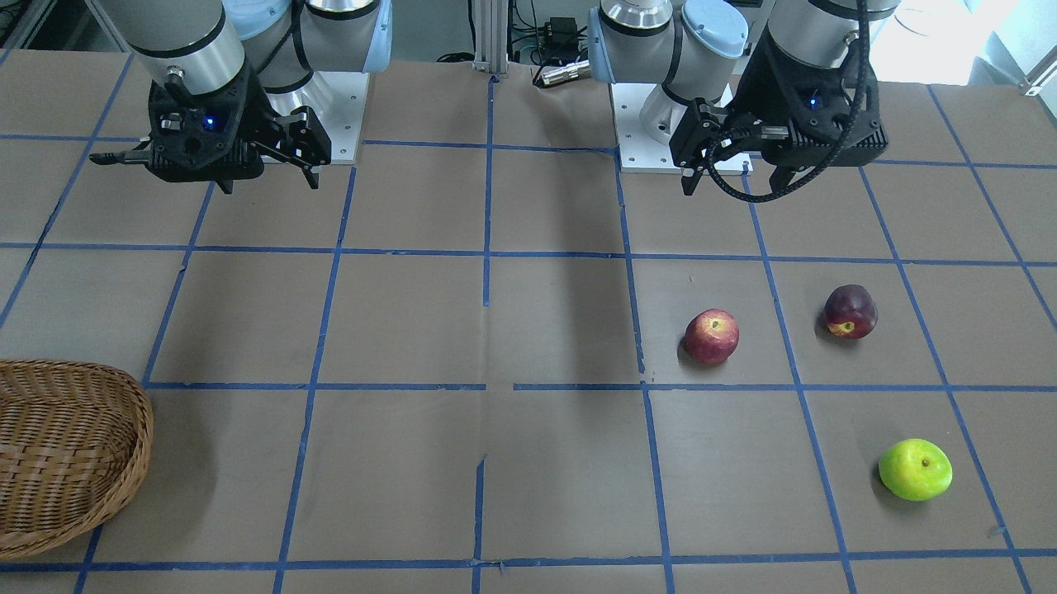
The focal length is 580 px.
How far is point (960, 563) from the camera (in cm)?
76.2
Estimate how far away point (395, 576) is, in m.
0.720
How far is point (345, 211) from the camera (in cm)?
99.7
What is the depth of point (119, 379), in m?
0.765
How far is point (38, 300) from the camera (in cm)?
88.7
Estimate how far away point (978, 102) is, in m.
1.225
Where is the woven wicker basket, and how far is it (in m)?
(75, 438), 0.771 m
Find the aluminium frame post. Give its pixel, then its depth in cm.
(490, 16), 108.8 cm
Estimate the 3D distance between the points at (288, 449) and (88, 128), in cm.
76.8
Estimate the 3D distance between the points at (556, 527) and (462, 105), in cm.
81.0
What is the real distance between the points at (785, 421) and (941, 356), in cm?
29.7
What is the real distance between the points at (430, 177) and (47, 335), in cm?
63.5
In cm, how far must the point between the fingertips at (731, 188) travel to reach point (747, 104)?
12.2
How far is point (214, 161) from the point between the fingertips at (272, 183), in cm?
18.0
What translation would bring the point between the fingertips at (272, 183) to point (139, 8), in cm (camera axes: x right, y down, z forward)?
2.0, -6.8, -24.3
